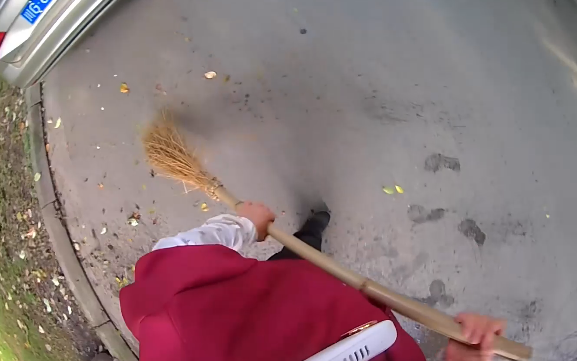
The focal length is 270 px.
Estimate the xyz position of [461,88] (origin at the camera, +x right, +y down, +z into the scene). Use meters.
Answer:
(0.968, -0.521, 1.217)

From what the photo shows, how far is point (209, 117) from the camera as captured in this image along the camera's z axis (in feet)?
4.641

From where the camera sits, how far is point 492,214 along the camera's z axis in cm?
120.4

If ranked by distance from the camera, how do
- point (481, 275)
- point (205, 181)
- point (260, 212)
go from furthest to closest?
point (481, 275)
point (205, 181)
point (260, 212)

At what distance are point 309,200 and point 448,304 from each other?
1.027m

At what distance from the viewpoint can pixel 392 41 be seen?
1.223 meters

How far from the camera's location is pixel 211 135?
1402 millimetres

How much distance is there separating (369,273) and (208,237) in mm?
1073

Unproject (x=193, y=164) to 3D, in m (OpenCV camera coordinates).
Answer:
(-0.368, -0.059, 0.990)

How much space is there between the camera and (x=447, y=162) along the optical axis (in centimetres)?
125.4

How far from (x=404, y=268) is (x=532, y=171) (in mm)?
1119

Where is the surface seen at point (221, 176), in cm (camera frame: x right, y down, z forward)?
(-35.3, -2.2, 138.0)

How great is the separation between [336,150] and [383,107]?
1.139ft

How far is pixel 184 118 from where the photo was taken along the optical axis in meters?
1.418

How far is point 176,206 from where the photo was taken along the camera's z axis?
4.736ft

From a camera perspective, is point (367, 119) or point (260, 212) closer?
point (260, 212)

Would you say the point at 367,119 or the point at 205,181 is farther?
the point at 367,119

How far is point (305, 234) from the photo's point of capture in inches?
48.37

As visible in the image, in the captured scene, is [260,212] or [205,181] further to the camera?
[205,181]

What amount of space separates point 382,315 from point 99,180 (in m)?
1.921

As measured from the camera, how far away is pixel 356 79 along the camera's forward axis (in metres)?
1.317

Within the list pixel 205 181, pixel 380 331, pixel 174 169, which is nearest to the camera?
pixel 380 331

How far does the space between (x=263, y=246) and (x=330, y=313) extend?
117.9 centimetres
